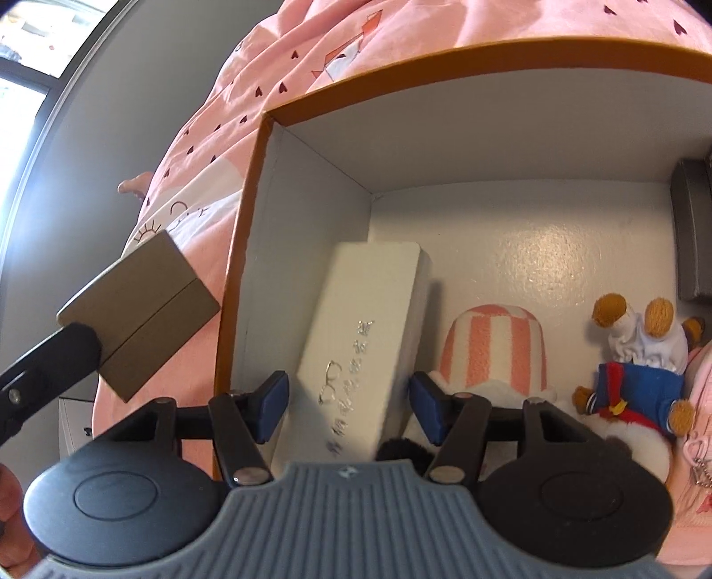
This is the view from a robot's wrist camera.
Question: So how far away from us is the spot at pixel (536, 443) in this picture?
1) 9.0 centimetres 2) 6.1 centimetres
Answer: 2) 6.1 centimetres

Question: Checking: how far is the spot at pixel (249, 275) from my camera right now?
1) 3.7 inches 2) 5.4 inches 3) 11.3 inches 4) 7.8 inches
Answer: 2) 5.4 inches

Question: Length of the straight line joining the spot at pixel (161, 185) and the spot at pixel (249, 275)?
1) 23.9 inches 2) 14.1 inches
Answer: 2) 14.1 inches

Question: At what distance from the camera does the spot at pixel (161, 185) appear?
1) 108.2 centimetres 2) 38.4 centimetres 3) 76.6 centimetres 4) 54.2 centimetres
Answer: 2) 38.4 centimetres

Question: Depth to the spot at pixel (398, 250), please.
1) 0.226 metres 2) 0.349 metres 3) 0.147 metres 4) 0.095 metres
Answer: 3) 0.147 metres

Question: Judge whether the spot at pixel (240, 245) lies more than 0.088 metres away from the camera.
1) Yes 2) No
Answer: 1) Yes

